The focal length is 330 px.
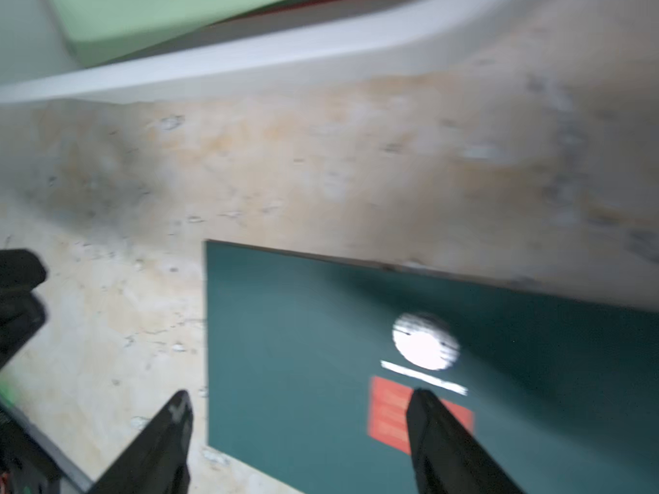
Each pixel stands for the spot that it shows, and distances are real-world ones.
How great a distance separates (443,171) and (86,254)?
22.2 centimetres

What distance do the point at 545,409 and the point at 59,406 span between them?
31.7 centimetres

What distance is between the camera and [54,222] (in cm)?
21.0

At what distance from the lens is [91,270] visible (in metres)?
0.203

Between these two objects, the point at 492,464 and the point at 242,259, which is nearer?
the point at 492,464

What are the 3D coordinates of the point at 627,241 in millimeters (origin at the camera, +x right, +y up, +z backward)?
(86, 2, -107)

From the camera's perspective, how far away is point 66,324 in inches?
8.79

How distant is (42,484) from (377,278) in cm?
31.8

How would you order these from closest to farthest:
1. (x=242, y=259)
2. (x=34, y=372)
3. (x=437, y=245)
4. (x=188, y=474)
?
1. (x=188, y=474)
2. (x=437, y=245)
3. (x=242, y=259)
4. (x=34, y=372)

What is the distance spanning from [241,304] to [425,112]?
0.373ft

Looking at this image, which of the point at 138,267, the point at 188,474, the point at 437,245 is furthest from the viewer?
the point at 138,267

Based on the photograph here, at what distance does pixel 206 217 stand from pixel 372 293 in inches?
3.51

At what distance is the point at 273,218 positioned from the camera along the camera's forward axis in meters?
0.146

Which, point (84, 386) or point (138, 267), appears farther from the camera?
point (84, 386)

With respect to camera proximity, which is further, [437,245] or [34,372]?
[34,372]

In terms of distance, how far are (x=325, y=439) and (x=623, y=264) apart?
127mm

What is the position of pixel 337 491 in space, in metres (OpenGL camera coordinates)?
(0.002, -0.104, -0.158)

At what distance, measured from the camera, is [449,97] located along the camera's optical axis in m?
0.115

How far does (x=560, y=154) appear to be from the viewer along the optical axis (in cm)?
10.8

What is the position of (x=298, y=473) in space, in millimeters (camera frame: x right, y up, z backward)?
(-16, -102, -165)

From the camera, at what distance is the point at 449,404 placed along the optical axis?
0.133m

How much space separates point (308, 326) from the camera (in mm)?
149

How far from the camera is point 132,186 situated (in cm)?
17.6
